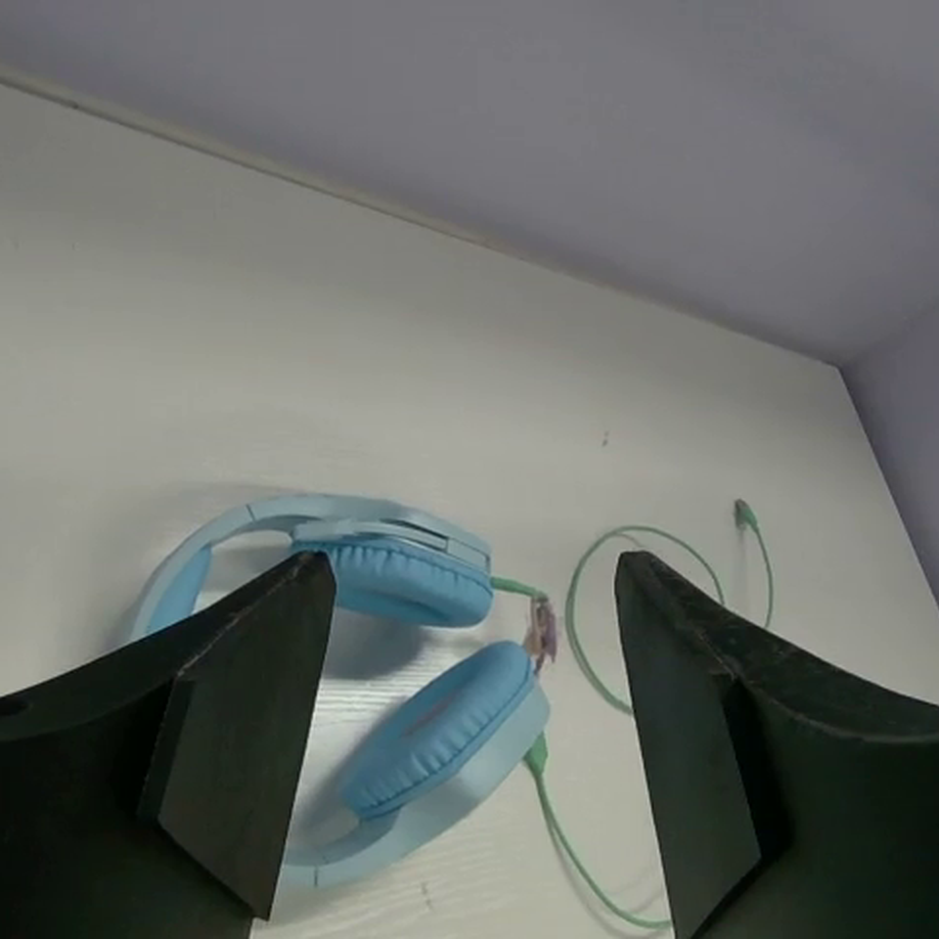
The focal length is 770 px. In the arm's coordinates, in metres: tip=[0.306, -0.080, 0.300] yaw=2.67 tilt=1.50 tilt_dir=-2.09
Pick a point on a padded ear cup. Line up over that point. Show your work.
Padded ear cup: at (452, 715)
Spot straight below the gripper: (159, 820)
Error right in the image ≈ 0.106 m
Error up in the image ≈ 0.042 m
Image right, in the arm's axes = (cos(yaw), sin(yaw)) = (cos(2.67), sin(2.67)) = (-0.891, 0.454)
Image up, in the arm's axes = (-sin(yaw), cos(yaw)) = (-0.454, -0.891)
Move = error right × image right + error up × image up = 0.106 × (-0.891, 0.454) + 0.042 × (-0.454, -0.891) = (-0.114, 0.011) m
Target = tip + move = (0.306, -0.080) + (-0.114, 0.011) = (0.192, -0.069) m
Distance to move = √((-0.114)² + 0.011²) = 0.115 m
Lined up before the move (within 0.02 m)? 0.115 ≥ 0.02, so no
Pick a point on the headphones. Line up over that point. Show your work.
Headphones: at (405, 566)
Spot straight below the gripper: (159, 820)
Error right in the image ≈ 0.075 m
Error up in the image ≈ 0.112 m
Image right, in the arm's axes = (cos(yaw), sin(yaw)) = (cos(2.67), sin(2.67)) = (-0.891, 0.454)
Image up, in the arm's axes = (-sin(yaw), cos(yaw)) = (-0.454, -0.891)
Move = error right × image right + error up × image up = 0.075 × (-0.891, 0.454) + 0.112 × (-0.454, -0.891) = (-0.118, -0.066) m
Target = tip + move = (0.306, -0.080) + (-0.118, -0.066) = (0.188, -0.146) m
Distance to move = √((-0.118)² + (-0.066)²) = 0.135 m
Lined up before the move (within 0.02 m)? 0.135 ≥ 0.02, so no
